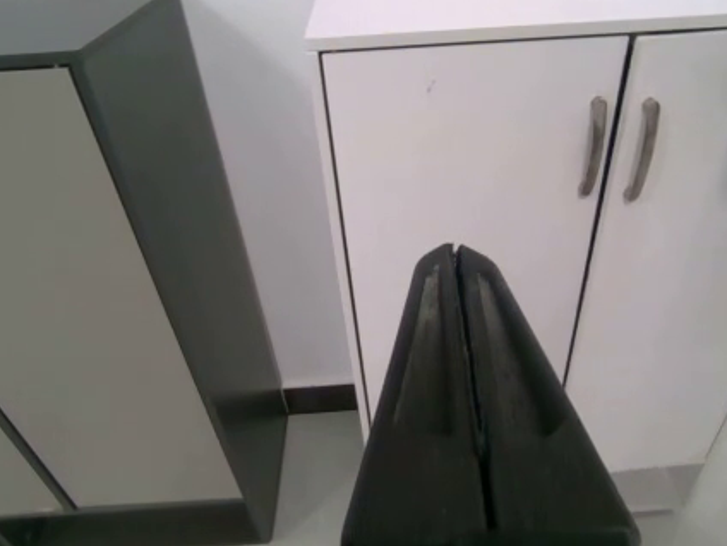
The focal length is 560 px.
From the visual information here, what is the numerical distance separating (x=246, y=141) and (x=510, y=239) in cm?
45.9

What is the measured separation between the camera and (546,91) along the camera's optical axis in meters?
0.514

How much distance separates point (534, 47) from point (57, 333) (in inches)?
24.08

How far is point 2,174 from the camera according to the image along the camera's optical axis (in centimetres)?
57.5

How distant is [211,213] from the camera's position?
2.731 ft

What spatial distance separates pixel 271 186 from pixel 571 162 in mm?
513

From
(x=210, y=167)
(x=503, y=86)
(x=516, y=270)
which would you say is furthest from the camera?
(x=210, y=167)

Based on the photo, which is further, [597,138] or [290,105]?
[290,105]

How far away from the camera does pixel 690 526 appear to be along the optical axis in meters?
0.965

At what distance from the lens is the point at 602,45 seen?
0.489 metres

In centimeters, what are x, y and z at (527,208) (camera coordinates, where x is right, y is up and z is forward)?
(17.1, 6.7, 59.2)

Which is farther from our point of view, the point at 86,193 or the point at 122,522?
the point at 122,522

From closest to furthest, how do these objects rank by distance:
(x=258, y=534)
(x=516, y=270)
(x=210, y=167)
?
1. (x=516, y=270)
2. (x=210, y=167)
3. (x=258, y=534)

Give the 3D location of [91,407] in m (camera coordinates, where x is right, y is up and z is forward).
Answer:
(-0.361, -0.180, 0.786)

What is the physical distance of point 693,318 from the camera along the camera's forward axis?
2.248ft

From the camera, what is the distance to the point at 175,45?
73.6cm

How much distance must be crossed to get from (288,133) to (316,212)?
0.451 ft

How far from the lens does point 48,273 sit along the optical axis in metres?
0.647

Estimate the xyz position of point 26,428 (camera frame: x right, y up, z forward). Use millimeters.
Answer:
(-461, -214, 817)

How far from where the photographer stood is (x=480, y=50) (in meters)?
0.493

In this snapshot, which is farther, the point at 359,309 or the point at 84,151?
the point at 359,309

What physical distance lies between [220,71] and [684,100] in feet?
1.962

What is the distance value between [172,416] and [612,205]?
24.39 inches
